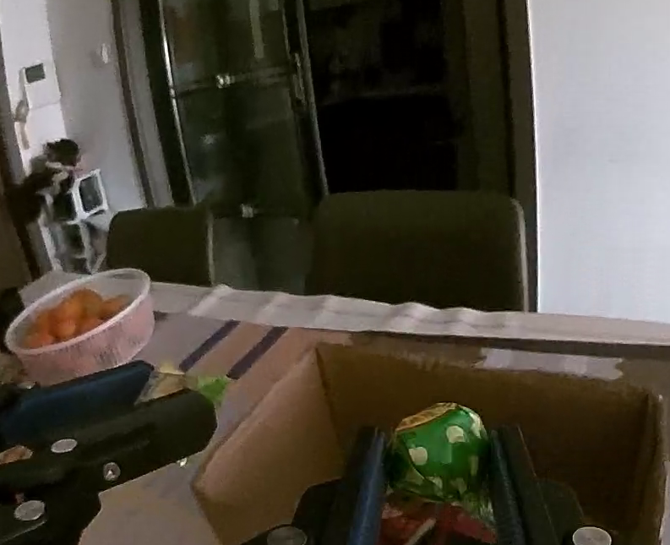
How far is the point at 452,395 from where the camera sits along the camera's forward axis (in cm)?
32.1

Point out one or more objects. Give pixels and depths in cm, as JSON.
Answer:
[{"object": "green dotted snack", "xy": [438, 449], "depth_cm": 11.0}]

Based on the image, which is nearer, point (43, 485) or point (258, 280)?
point (43, 485)

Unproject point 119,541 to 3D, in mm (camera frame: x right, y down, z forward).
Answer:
(-212, 240, 410)

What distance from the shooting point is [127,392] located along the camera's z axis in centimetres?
16.1

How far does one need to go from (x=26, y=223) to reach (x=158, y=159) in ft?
2.617

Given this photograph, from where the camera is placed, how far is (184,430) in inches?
5.46

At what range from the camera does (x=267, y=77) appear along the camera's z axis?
5.702 feet

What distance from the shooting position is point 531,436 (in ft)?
0.990

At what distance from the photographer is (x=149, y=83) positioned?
1.976 meters

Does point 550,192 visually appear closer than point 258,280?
Yes

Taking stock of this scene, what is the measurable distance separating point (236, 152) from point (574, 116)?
1.248 meters

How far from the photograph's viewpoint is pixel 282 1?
5.132 feet

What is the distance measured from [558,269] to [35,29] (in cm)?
249.1

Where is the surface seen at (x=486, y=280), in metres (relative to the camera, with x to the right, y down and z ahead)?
(0.228, 0.011, 0.766)

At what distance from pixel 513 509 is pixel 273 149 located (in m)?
1.856

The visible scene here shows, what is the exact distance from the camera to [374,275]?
2.788ft
